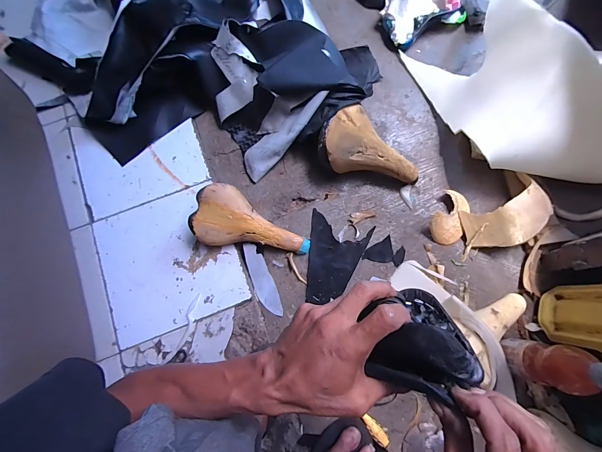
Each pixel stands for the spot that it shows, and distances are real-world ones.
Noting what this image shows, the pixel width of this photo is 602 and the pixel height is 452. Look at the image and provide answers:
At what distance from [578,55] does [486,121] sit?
16.5 cm

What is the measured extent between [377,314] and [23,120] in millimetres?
796

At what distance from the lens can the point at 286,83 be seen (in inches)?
25.87

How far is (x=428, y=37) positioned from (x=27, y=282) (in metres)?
1.038

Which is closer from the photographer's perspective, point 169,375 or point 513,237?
point 169,375

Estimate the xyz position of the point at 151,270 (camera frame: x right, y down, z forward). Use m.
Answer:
(-0.329, 0.098, 0.657)

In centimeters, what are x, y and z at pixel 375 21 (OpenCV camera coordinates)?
(20.0, -54.7, 79.6)

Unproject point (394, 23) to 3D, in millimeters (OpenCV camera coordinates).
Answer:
(240, -520, 764)

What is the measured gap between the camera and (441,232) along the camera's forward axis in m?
0.640

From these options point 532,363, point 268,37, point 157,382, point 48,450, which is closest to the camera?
point 48,450

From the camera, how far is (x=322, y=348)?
266 millimetres

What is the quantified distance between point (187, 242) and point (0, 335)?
326 mm

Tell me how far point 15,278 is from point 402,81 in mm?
902

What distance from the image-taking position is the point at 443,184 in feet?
2.287

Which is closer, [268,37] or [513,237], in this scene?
[513,237]

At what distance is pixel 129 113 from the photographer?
0.722 m

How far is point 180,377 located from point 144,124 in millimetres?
645

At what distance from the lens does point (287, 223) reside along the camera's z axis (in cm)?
69.0

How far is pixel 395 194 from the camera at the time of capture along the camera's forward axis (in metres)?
0.694

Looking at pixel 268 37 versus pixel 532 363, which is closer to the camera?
pixel 532 363

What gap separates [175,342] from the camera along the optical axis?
2.017 ft

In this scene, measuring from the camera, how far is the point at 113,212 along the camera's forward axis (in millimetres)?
686

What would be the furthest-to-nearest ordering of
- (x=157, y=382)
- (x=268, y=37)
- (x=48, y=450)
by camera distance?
(x=268, y=37) > (x=157, y=382) > (x=48, y=450)
